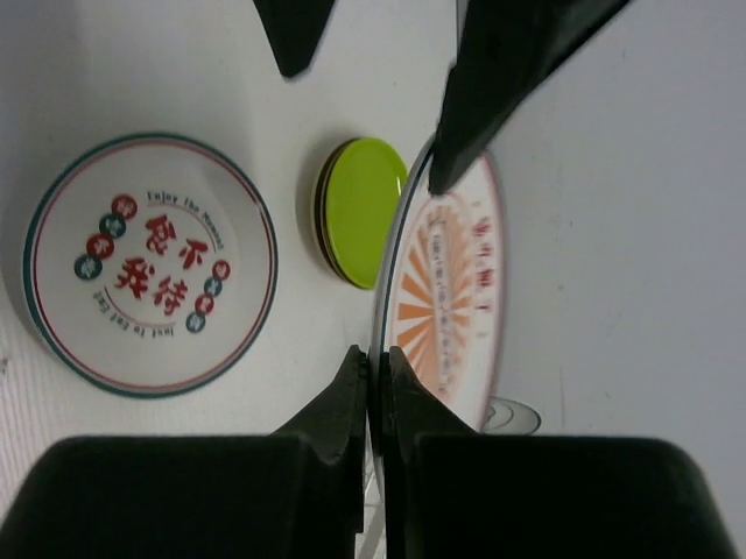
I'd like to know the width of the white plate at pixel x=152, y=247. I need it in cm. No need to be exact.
17 cm.
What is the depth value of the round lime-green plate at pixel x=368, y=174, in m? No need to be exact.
0.47 m.
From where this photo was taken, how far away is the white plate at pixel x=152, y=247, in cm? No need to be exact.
30 cm.
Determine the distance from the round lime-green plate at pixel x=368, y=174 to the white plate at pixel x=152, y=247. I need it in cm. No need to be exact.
23 cm.
